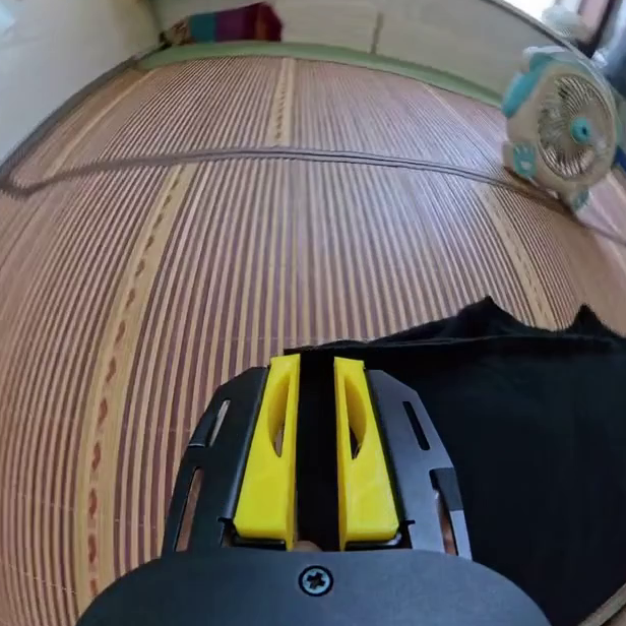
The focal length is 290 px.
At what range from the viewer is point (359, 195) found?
1.375 ft

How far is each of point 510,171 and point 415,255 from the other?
0.49m

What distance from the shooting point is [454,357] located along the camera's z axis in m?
0.27

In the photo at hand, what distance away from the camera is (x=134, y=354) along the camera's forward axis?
260mm

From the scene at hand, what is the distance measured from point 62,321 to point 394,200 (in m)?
0.48

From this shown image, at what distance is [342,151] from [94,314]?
1.557ft

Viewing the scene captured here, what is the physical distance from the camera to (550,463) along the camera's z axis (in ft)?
0.74

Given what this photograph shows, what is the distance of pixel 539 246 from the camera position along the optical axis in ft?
1.40

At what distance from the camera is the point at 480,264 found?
0.36 metres

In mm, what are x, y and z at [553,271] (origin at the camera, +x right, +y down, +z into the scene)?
(415, -89, 398)

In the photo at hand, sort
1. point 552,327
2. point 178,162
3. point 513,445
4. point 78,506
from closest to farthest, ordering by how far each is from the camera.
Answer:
point 78,506 → point 513,445 → point 552,327 → point 178,162

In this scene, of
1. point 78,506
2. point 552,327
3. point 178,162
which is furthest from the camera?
point 178,162

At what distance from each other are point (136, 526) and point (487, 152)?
0.95 meters

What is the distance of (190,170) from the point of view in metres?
0.43

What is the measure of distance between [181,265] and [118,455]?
0.22 meters

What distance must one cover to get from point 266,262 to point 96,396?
23.7 centimetres

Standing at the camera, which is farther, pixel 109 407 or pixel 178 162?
pixel 178 162

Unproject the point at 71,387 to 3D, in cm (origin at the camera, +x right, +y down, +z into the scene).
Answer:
(-25.5, 6.8, 23.0)

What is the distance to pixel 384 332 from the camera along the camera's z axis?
29.5cm

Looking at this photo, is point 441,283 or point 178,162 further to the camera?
point 178,162

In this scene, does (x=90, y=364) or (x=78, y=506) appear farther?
(x=90, y=364)

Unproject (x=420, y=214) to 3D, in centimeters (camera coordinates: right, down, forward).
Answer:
(15.9, -15.1, 40.7)

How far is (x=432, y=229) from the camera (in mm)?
393
